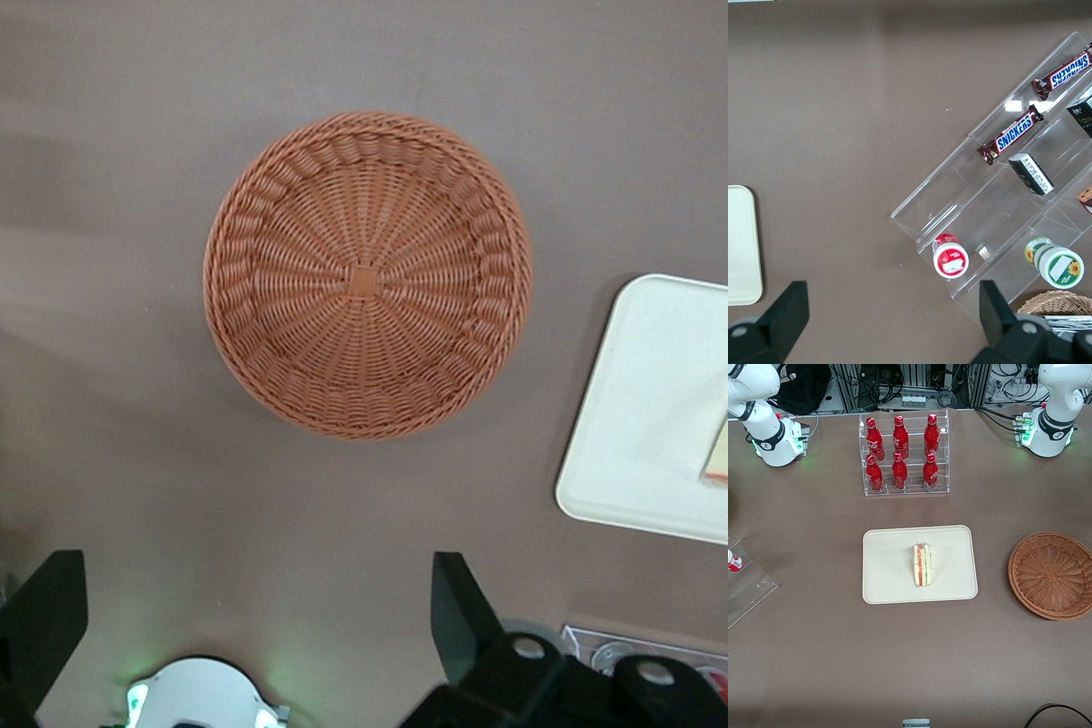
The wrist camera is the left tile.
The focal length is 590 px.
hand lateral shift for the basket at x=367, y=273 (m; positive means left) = -0.072
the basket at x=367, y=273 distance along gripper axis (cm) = 41.5
